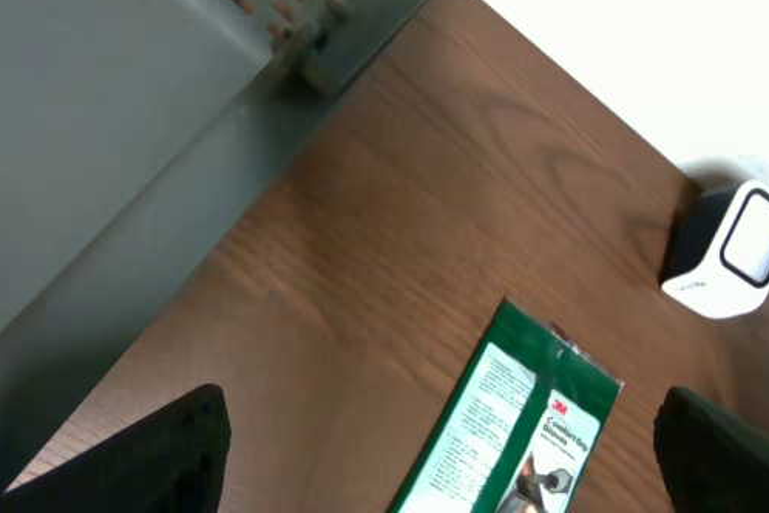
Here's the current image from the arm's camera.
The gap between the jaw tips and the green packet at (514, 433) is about 33.7 centimetres.
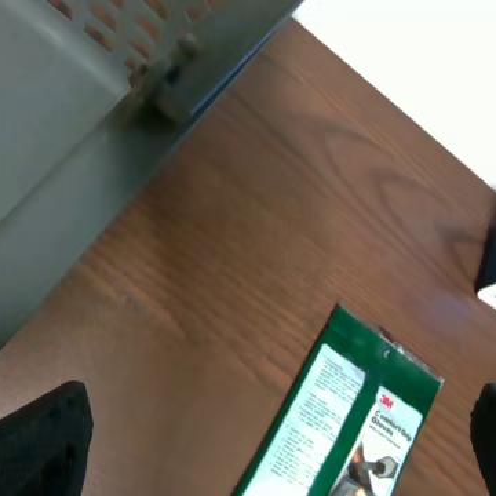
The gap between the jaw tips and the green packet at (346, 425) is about 33.7 centimetres.
